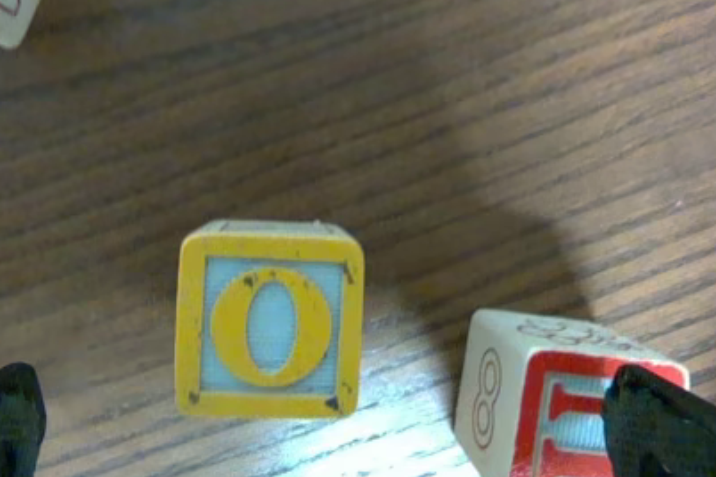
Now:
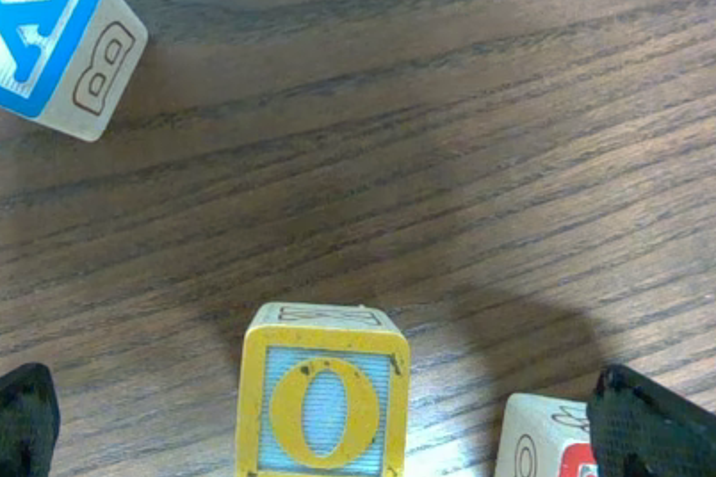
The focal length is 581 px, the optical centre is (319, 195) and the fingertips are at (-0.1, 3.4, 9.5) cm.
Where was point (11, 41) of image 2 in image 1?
out of view
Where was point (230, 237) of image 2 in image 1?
[171, 152]
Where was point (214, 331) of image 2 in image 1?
[157, 254]
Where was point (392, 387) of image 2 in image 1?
[345, 297]
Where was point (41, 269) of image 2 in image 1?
out of view
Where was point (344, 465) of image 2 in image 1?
[295, 382]
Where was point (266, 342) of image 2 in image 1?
[205, 252]
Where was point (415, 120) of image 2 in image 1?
[370, 19]
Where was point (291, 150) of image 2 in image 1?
[235, 54]
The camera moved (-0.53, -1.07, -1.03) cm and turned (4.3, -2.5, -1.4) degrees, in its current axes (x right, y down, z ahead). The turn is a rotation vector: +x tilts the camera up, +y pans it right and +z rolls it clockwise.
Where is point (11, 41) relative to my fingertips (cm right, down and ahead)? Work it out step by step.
In image 1: out of view, so can't triangulate
Estimated depth ≈ 10.7 cm
Right of the camera = (x - centre x) * depth / focal length = (11 - 319) * 10.7 / 581 = -5.7 cm
Down from the camera = (y - centre y) * depth / focal length = (41 - 195) * 10.7 / 581 = -2.8 cm
Offset = (right, down, depth) - fingertips = (-5.7, -2.8, 10.7) - (-0.1, 3.4, 9.5) = (-5.6, -6.2, 1.2) cm
If I closed now, would that point be between the fingertips? no
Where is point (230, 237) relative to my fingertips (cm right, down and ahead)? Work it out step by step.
In image 1: (171, 152)
Lens distortion: small
With the camera's turn undone = (171, 152) rotated by (-4.3, 2.5, 1.4) degrees = (199, 193)
Disparity in y = 193 - 237 = -44 px
Pixels from centre = 193 - 195 = -2 px
Depth = (focal length * move down - pixels from centre * move ahead) / disparity = (581 * (-1.07) - (-2) * (-1.03)) / (-44) = (-621.67 - 2.06) / (-44) = -623.73 / (-44) = 14.2 cm
Right of the camera = (x - centre x) * depth / focal length = (230 - 319) * 14.2 / 581 = -2.2 cm
Down from the camera = (y - centre y) * depth / focal length = (237 - 195) * 14.2 / 581 = 1.0 cm
Offset = (right, down, depth) - fingertips = (-2.2, 1.0, 14.2) - (-0.1, 3.4, 9.5) = (-2.1, -2.4, 4.7) cm
If I closed now, would that point be between the fingertips? no
